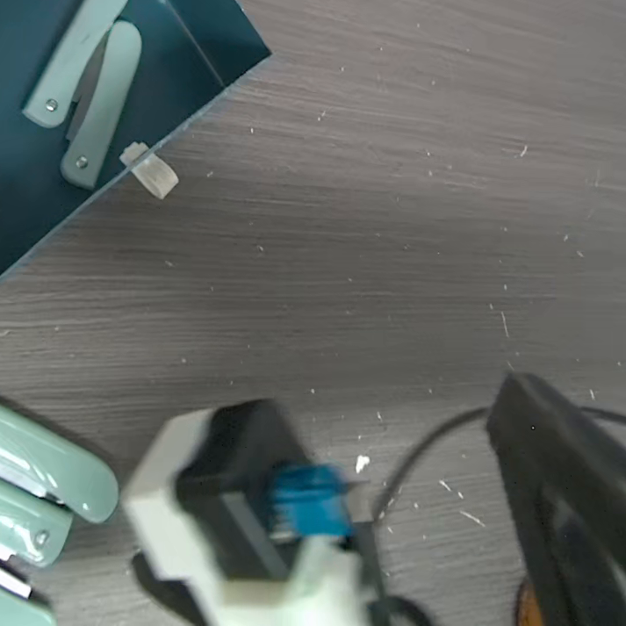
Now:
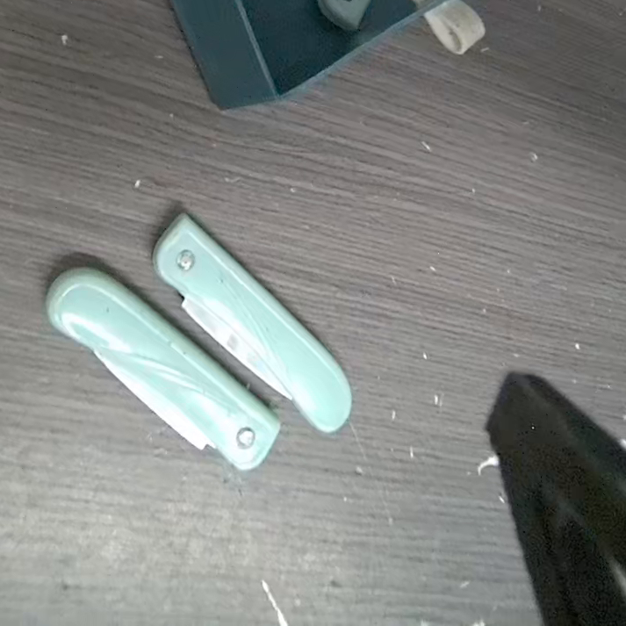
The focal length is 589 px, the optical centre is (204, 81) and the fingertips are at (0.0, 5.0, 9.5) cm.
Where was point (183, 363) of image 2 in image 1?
out of view
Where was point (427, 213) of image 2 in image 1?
[175, 317]
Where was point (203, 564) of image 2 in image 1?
out of view
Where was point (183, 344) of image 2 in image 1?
out of view
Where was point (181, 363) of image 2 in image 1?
out of view
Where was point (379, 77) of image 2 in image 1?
[121, 218]
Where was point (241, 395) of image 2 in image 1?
[35, 505]
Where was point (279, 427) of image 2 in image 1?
[71, 521]
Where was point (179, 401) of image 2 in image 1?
out of view
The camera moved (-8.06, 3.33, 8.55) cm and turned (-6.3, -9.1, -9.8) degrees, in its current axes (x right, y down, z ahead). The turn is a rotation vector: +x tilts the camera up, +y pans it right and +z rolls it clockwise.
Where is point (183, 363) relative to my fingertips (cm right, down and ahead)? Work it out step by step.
Same point in image 1: out of view, so can't triangulate
Estimated depth ~ 21.0 cm
Right of the camera ~ -0.7 cm
Down from the camera ~ 9.5 cm
From the fingertips = (right, down, depth) - fingertips = (-0.7, 9.5, 21.0) - (0.0, 5.0, 9.5) = (-0.7, 4.5, 11.5) cm
Between the fingers? no
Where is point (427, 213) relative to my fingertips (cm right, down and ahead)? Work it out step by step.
Same point in image 1: (175, 317)
Lens distortion: small
Without the rotation = (175, 317) rotated by (6.3, 9.1, 9.8) degrees = (235, 245)
Parallax in x = 235 - 427 = -192 px
Pixels from centre = 235 - 204 = 31 px
Depth = (focal length * move right - pixels from centre * move ahead) / parallax = (589 * (-8.06) - 31 * 8.55) / (-192) = (-4747.34 - 265.05) / (-192) = -5012.39 / (-192) = 26.1 cm
Right of the camera ~ 9.8 cm
Down from the camera ~ 5.5 cm
From the fingertips = (right, down, depth) - fingertips = (9.8, 5.5, 26.1) - (0.0, 5.0, 9.5) = (9.8, 0.5, 16.6) cm
Between the fingers? no
